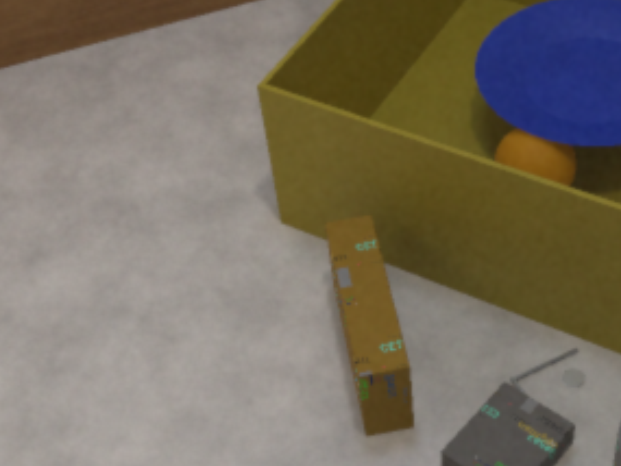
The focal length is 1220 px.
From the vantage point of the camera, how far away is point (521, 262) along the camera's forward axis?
1.004 meters

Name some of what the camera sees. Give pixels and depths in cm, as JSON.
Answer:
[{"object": "box", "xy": [506, 447], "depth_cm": 93.4}, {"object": "plate", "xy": [593, 70], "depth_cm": 116.0}]

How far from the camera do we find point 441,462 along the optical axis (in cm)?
95.0

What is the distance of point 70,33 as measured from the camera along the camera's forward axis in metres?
1.355

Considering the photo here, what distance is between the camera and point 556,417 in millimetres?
948

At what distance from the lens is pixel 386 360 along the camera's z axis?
933mm

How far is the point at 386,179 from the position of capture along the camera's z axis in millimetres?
1027

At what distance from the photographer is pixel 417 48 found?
4.222 feet
